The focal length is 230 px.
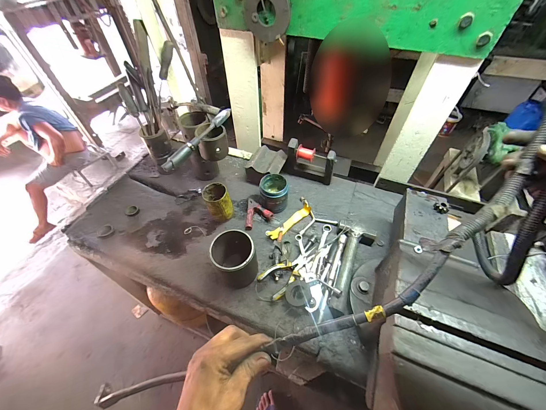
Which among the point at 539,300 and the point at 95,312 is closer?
the point at 539,300

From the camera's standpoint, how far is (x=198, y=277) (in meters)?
0.655

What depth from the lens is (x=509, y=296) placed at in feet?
1.194

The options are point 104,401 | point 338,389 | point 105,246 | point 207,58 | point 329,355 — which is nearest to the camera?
point 104,401

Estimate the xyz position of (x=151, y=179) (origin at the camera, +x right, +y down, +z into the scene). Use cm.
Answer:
(-46.7, -9.9, 88.7)

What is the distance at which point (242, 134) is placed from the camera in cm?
108.2

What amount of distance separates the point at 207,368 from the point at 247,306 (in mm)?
334

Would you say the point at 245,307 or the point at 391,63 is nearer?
the point at 245,307

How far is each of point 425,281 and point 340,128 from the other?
1.572m

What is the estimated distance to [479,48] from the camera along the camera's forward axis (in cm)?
58.4

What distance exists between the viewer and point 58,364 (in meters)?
1.223

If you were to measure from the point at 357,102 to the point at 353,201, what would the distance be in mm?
936

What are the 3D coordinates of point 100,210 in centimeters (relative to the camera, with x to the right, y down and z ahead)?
(-60.4, 2.0, 80.6)

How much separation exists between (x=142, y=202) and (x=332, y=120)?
4.490 feet

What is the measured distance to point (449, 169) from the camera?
1027 mm

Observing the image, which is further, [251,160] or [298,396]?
[298,396]

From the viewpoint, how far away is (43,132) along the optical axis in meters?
1.949

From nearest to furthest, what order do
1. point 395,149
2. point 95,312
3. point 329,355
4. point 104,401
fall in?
point 104,401, point 329,355, point 395,149, point 95,312

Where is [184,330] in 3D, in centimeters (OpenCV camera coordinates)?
(-48.7, 69.1, 127.2)

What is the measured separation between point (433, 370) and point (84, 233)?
94.0cm

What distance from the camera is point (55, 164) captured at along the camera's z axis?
204.6cm

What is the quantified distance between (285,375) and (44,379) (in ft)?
4.072

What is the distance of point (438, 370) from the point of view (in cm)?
28.6
